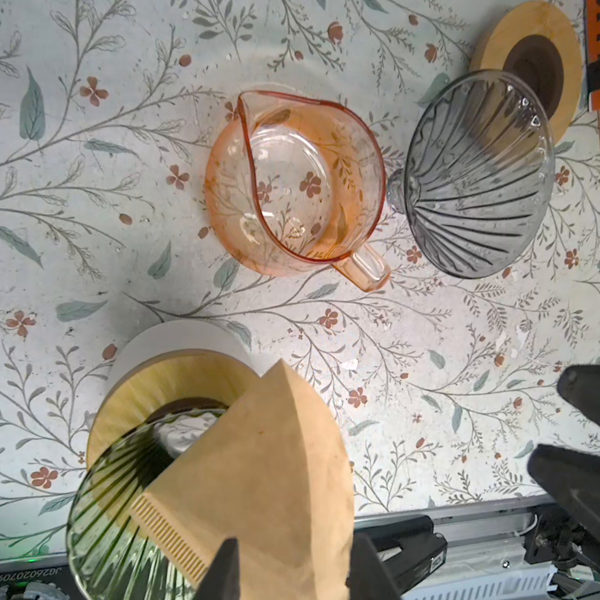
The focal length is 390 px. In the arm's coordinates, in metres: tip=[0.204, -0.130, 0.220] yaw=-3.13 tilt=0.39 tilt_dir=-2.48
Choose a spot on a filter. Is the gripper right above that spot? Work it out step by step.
Filter: at (266, 471)
Where the gripper would land: (252, 472)
Gap right in the image ≈ 0.005 m
Gap up in the image ≈ 0.001 m
Image right, in the arm's axes = (cos(yaw), sin(yaw)) = (cos(-3.13), sin(-3.13)) = (-1.000, -0.012)
Image up, in the arm's axes = (-sin(yaw), cos(yaw)) = (0.012, -1.000)
Move = gap right * image right + gap up * image up = 0.005 * (-1.000, -0.012) + 0.001 * (0.012, -1.000) = (-0.005, -0.001) m
Target = tip + move = (0.204, -0.130) + (-0.005, -0.001) = (0.199, -0.131) m
Length of the move = sqrt((-0.005)^2 + (-0.001)^2) = 0.005 m
Lined up (within 0.02 m)? 0.005 < 0.02, so yes
